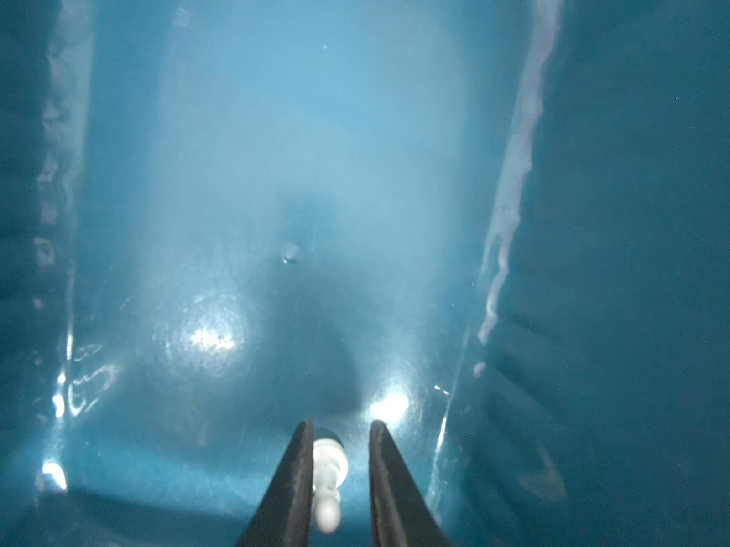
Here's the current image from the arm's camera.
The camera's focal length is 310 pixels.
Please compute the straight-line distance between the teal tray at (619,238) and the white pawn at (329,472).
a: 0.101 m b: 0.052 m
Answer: a
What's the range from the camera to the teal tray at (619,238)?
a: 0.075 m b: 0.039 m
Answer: a
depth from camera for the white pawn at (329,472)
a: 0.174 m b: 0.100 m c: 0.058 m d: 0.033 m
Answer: b
